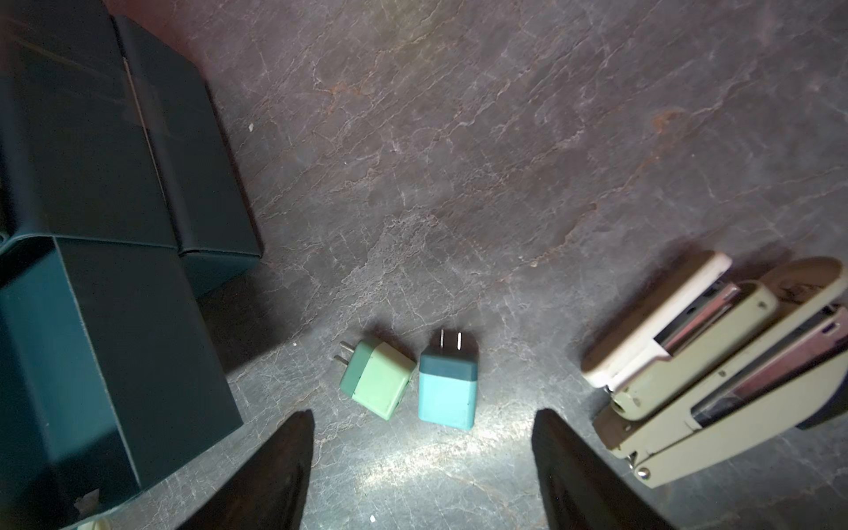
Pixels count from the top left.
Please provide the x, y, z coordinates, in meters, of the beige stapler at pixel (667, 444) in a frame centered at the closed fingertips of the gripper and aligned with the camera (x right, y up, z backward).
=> 0.144, -0.049, -0.077
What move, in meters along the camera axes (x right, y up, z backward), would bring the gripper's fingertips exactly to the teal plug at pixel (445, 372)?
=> 0.018, -0.022, -0.111
